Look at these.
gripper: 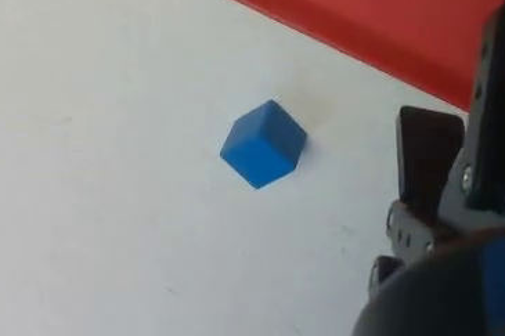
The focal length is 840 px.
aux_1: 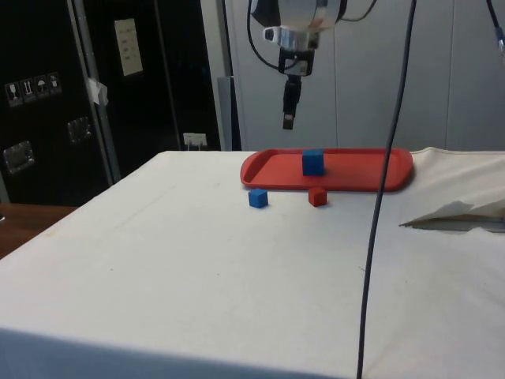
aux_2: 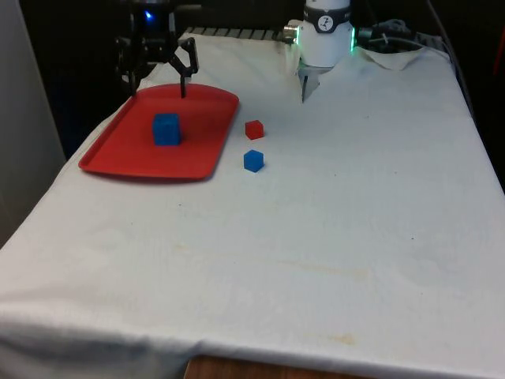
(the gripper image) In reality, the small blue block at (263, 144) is 3.9 cm wide.
